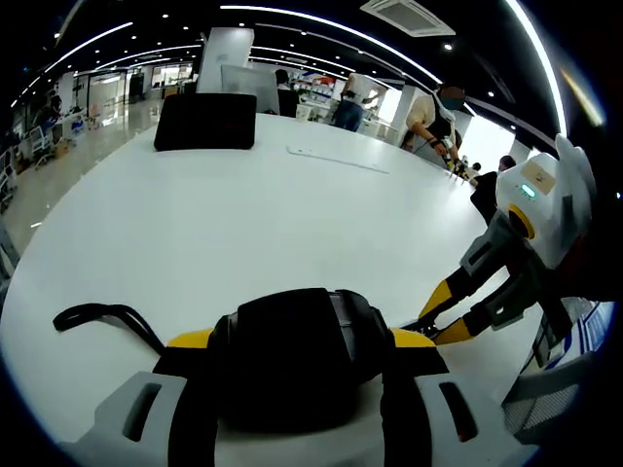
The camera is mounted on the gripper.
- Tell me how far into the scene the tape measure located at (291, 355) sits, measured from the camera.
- 62 mm.
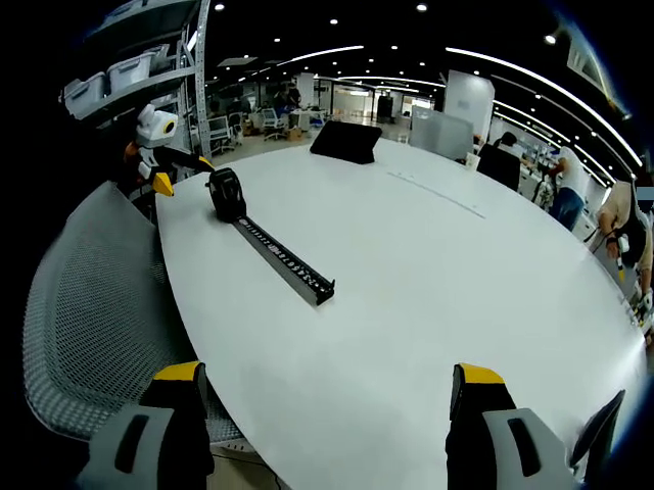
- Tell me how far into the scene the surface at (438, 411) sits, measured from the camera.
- 136 mm.
